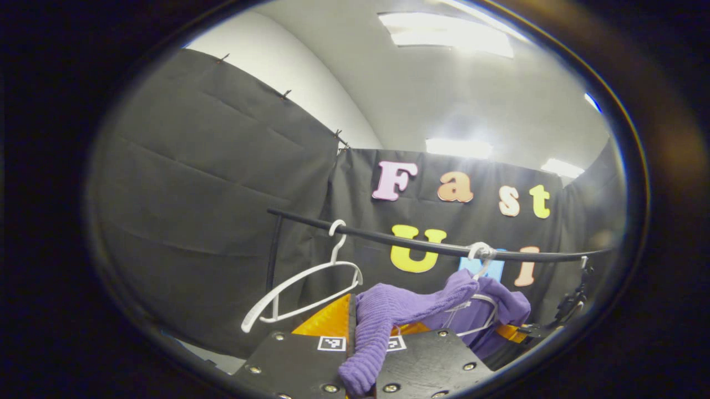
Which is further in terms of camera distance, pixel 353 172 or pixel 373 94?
pixel 373 94

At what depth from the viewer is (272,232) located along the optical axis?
3.109 feet

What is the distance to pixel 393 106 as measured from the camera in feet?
8.313

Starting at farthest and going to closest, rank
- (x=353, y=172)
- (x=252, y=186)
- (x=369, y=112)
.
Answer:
(x=369, y=112) → (x=353, y=172) → (x=252, y=186)

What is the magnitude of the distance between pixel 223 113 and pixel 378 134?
3.284 m

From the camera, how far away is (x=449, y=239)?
3.194 feet

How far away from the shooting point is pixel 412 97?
7.140 ft

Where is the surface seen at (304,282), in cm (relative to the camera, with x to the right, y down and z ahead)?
(-34.8, 60.5, 101.7)

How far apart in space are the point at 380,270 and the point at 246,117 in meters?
1.352

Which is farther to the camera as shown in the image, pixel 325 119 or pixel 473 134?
pixel 473 134

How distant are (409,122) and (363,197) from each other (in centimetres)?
242.0

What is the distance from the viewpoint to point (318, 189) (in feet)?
4.308

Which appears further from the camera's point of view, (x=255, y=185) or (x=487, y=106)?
(x=487, y=106)

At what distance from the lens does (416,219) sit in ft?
3.637

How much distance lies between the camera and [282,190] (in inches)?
40.91

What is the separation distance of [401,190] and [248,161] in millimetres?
1019

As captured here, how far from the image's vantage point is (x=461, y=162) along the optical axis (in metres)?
1.181

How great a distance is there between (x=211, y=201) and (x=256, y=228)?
1.020 ft

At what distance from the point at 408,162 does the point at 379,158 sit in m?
0.250

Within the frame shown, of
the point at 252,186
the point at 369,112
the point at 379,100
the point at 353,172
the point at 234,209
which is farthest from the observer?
the point at 369,112

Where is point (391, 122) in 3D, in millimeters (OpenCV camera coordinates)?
(646, -1702, 2990)

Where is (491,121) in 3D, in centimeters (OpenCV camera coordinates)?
(221.1, -150.2, 196.6)

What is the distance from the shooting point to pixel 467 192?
1.059 metres
